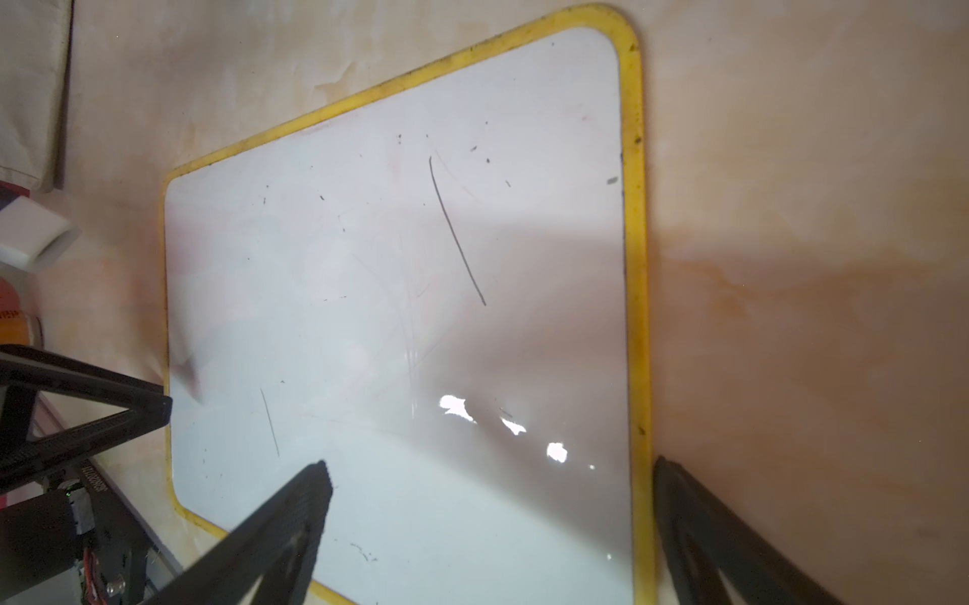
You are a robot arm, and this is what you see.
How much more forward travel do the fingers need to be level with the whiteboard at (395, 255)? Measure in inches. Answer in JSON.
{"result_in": 2.5}
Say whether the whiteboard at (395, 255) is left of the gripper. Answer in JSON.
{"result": true}
